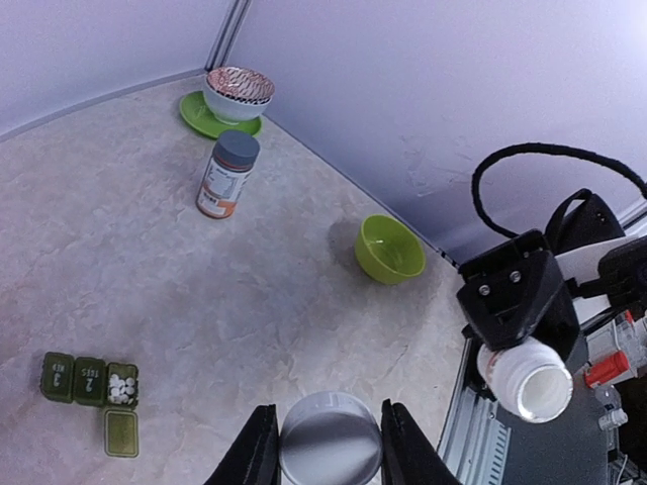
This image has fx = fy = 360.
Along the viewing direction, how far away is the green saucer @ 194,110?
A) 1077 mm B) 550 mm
B
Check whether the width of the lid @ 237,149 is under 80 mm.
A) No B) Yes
B
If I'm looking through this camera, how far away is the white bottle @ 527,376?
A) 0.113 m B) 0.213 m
A
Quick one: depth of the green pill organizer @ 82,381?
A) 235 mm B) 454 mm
A
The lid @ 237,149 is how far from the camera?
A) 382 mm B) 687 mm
A
